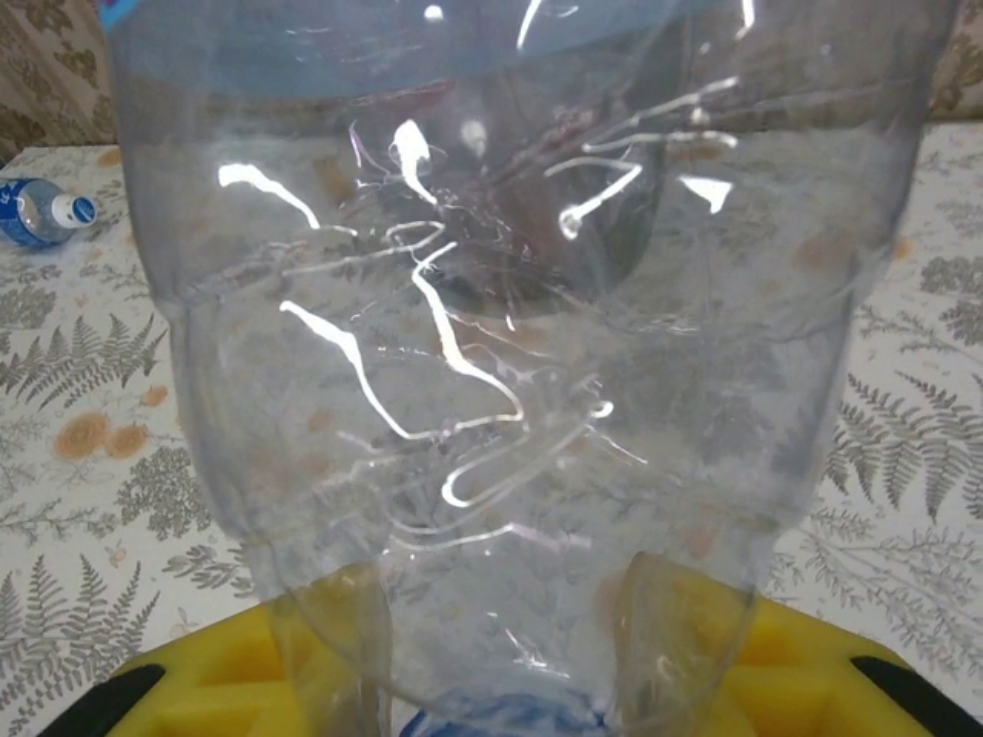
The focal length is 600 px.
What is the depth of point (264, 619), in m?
0.075
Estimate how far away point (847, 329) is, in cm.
40.0
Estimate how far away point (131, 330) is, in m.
0.504
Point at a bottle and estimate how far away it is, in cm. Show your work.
Pixel: (42, 215)
Endpoints: (48, 181), (48, 246)
Size in the image = 246 − 181 = 65 px
Actual size ≈ 6.2 cm
Distance = focal length × actual size ÷ size in the image = 600 × 6.2 ÷ 65 = 57.2 cm
